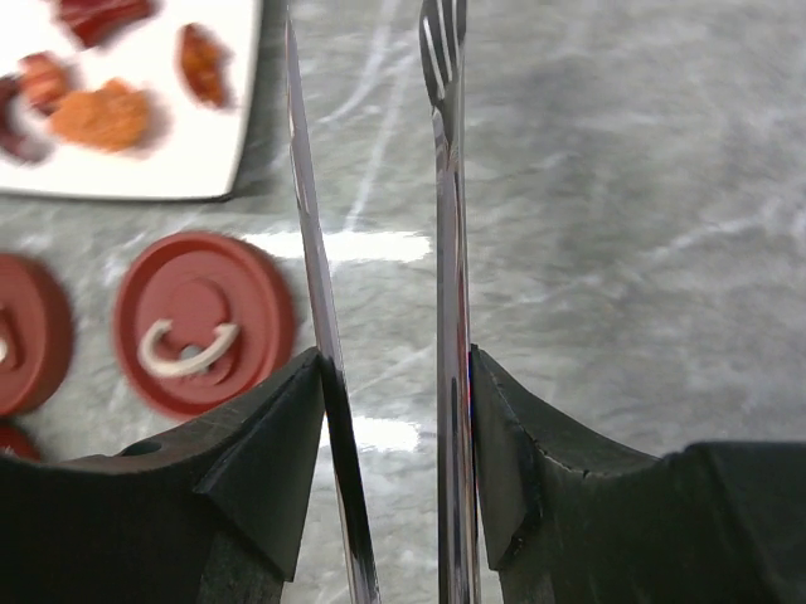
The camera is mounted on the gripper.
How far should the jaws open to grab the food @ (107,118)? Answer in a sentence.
For the food @ (107,118), the width is 4.8 cm.

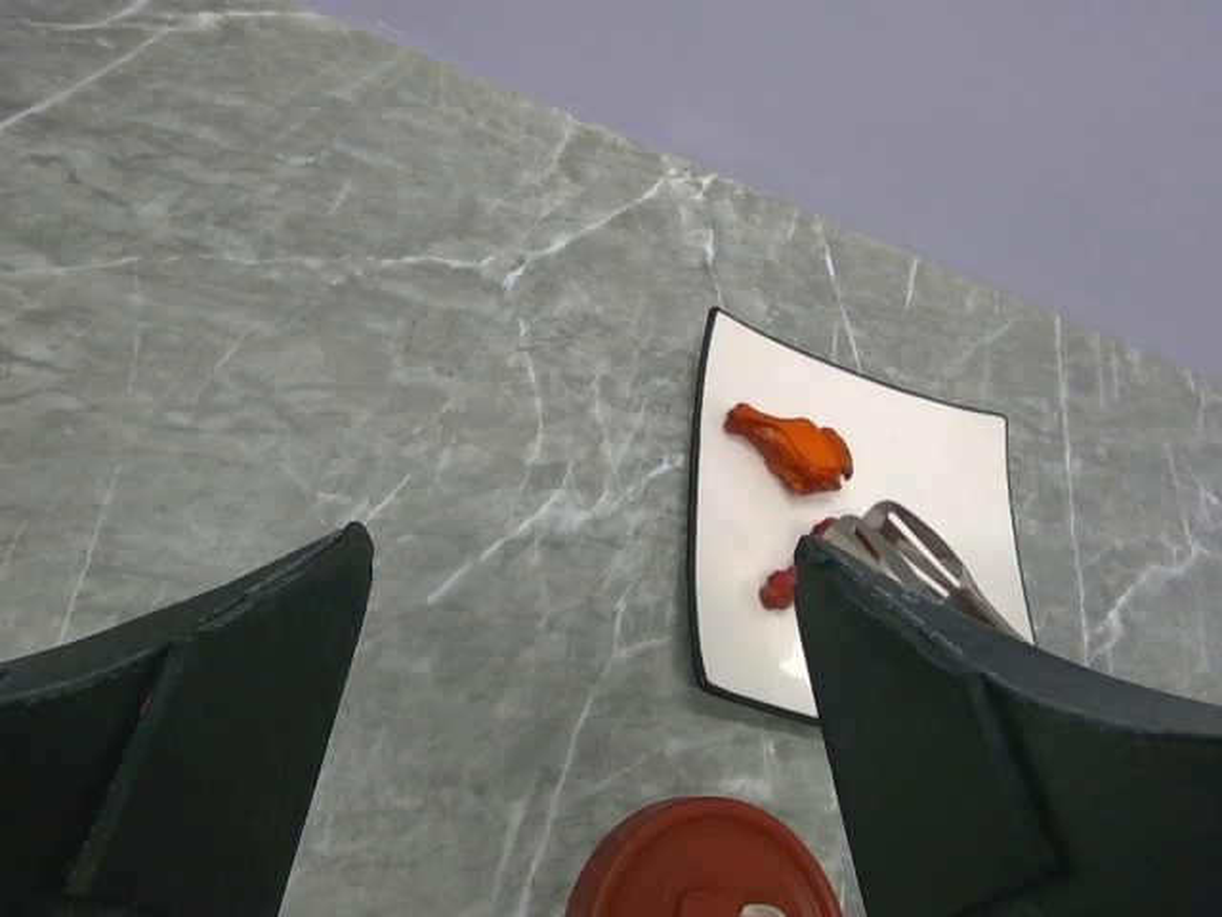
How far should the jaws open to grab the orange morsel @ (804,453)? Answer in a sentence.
For the orange morsel @ (804,453), the width is 3.2 cm.

